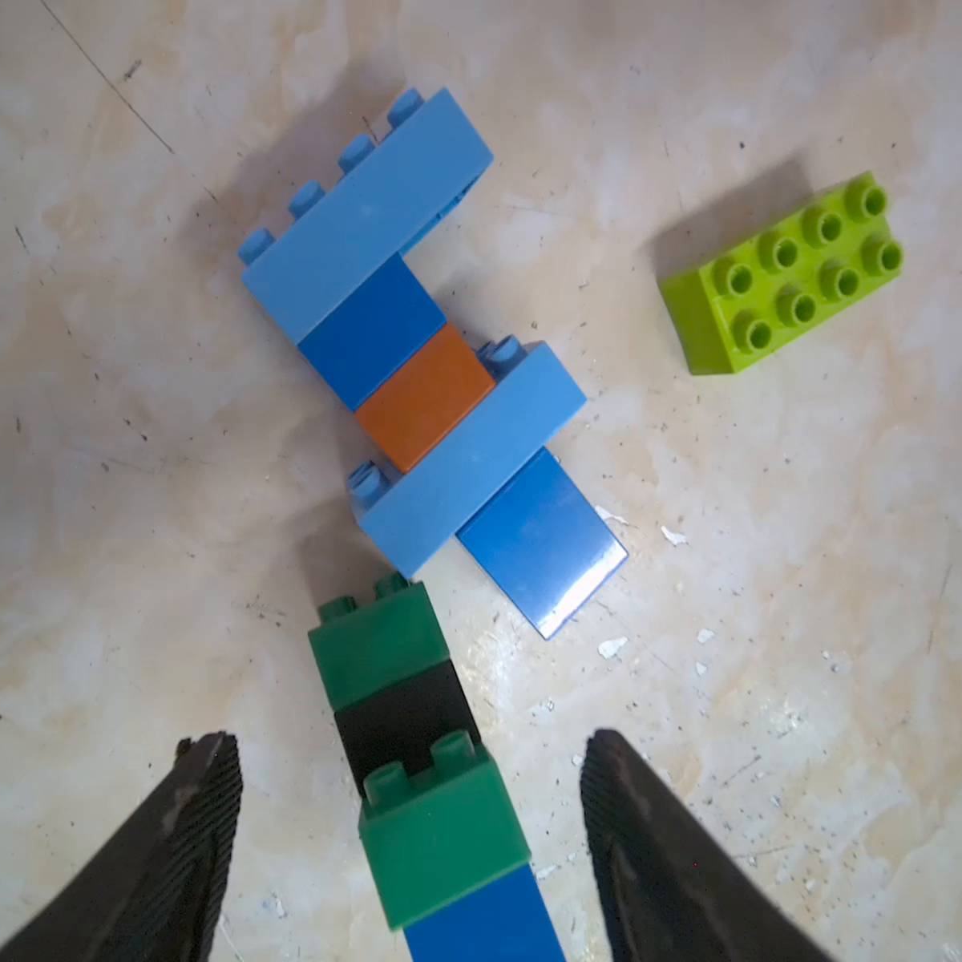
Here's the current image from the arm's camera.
What's the left-right separation from the fingertips to the green-black-blue stem at (440, 824) (mm)? Use signs: + is right.
8
What's the left-right separation from the fingertips to the lime brick at (786, 268) (mm)? Positive means right.
111
Along the approach direction, how far must the gripper still advance to reach the lime brick at (786, 268) (mm)?
99
How much further along its pointing direction must the tool tip go to reach the level of the green-black-blue stem at (440, 824) (mm)?
6
